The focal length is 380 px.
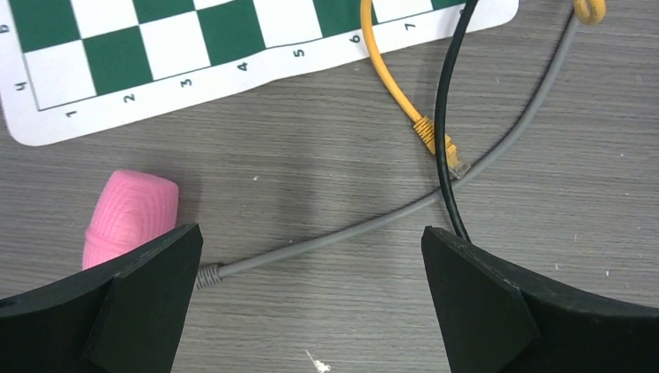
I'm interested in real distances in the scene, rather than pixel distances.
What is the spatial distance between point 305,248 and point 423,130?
103mm

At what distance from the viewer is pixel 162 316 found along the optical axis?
113 mm

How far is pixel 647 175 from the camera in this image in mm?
259

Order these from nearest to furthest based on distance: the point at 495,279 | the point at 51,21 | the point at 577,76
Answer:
the point at 495,279, the point at 51,21, the point at 577,76

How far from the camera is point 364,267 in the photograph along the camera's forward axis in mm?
246

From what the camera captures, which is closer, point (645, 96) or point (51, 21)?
point (51, 21)

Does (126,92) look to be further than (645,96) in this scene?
No

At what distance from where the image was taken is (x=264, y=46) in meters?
0.241

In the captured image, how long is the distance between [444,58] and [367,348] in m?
0.194

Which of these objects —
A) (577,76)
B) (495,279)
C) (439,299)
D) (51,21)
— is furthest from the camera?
(577,76)

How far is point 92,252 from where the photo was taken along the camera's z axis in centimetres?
19.4

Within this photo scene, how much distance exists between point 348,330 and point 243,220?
9.7 centimetres

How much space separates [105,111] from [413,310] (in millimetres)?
233

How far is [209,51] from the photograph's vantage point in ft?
0.786

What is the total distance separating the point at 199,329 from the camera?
23.9 cm

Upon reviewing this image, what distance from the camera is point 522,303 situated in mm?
80

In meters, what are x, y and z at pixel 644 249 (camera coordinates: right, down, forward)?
(0.209, 0.042, 0.258)

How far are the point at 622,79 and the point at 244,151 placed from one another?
253 mm

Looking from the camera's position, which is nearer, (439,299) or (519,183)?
(439,299)

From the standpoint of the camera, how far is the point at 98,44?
0.772 feet

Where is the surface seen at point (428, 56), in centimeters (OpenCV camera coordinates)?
(6.4, -8.4, 25.0)

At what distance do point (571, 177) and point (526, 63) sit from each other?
80mm

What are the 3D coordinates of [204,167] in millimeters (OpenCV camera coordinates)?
(-79, -12, 240)
